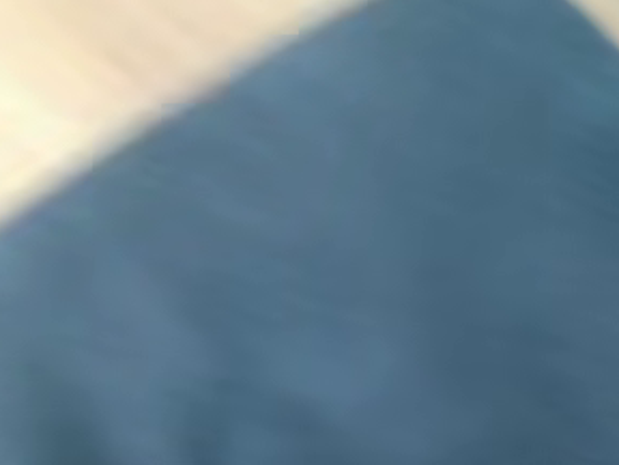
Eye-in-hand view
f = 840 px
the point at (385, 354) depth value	22 cm
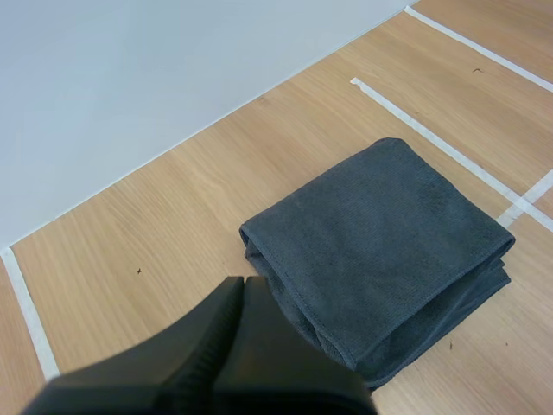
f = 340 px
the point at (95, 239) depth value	36 cm
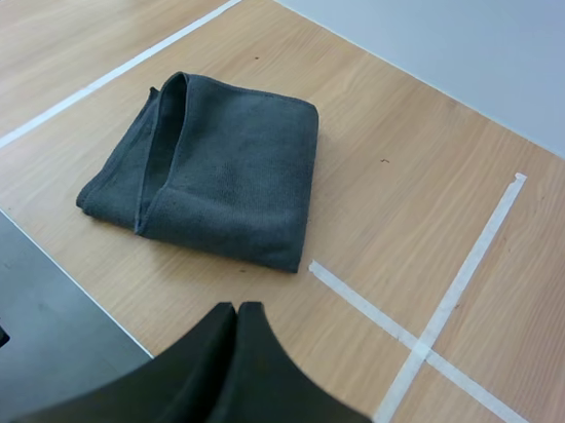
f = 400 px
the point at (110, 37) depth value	51 cm
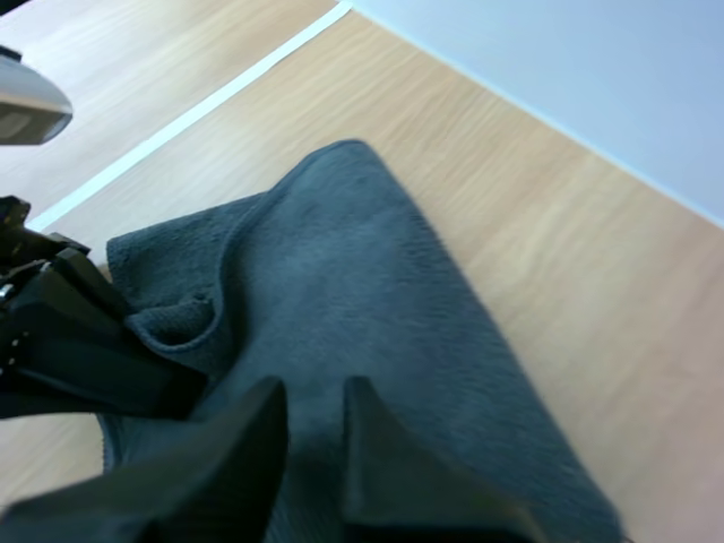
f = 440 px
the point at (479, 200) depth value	23 cm
